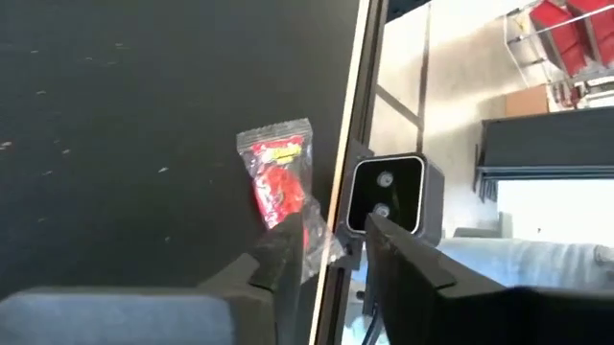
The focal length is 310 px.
the red candy at pixel <278, 177> camera range (inches): 6
required lateral move for the red candy at pixel <278, 177>: left
